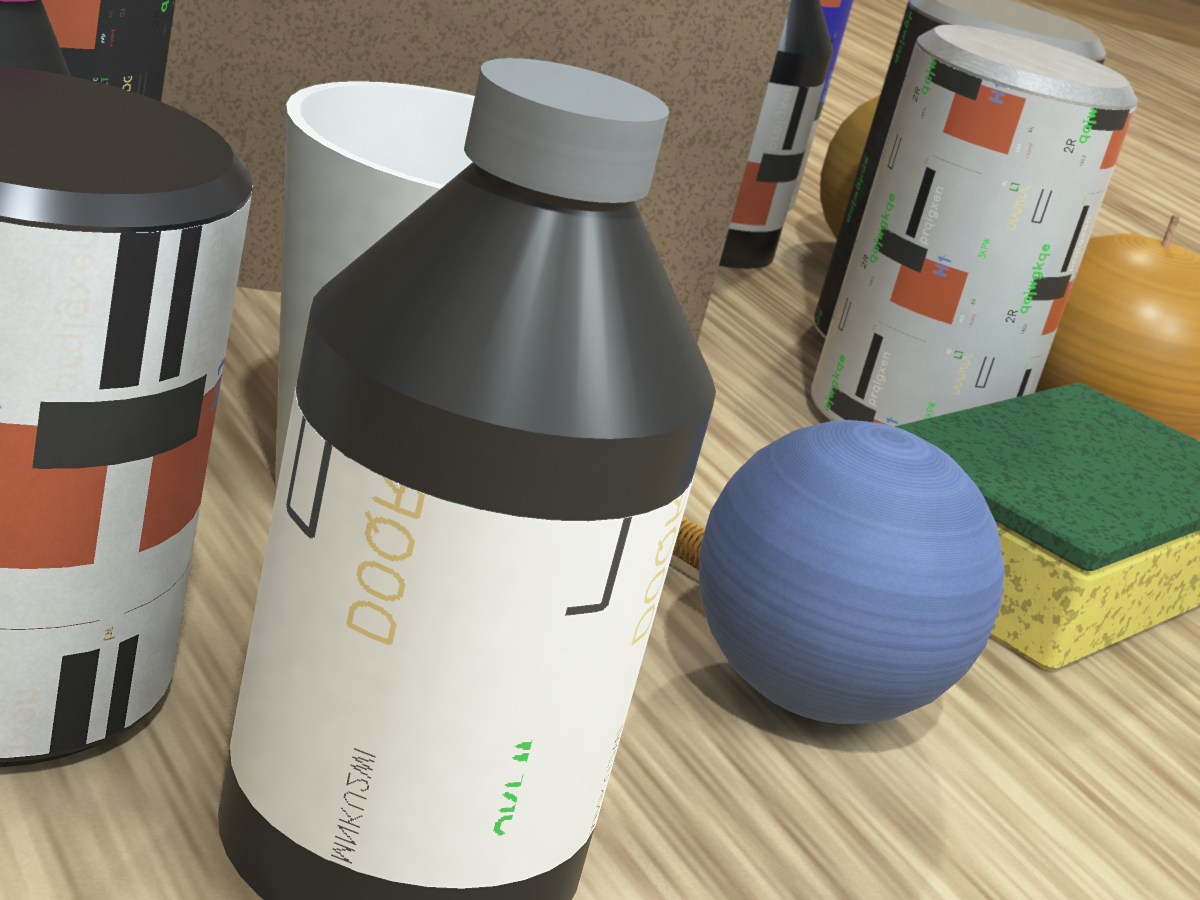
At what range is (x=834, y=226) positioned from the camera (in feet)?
2.411

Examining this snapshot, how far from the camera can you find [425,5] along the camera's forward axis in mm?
554

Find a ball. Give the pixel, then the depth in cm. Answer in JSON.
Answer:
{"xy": [851, 572], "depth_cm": 38.7}

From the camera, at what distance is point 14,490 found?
1.031ft

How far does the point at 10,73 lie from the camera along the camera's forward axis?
1.140 feet

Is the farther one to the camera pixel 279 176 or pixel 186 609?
pixel 279 176

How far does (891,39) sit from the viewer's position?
1.231m

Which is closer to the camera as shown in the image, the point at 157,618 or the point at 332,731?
the point at 332,731

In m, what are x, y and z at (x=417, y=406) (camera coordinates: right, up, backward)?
(-0.027, 0.006, -0.284)

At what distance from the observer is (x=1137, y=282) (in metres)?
0.584

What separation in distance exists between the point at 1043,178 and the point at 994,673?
151mm

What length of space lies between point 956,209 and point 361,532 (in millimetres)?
295

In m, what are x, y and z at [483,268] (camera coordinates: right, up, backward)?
(-0.018, 0.027, -0.288)

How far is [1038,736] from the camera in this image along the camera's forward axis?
44.2 centimetres

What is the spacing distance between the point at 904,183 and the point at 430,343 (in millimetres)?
296

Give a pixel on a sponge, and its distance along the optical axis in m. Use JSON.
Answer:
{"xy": [1080, 516], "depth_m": 0.475}

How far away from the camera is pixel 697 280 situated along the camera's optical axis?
2.013 feet

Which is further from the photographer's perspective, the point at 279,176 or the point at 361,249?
the point at 279,176

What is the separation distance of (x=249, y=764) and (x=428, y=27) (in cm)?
29.2
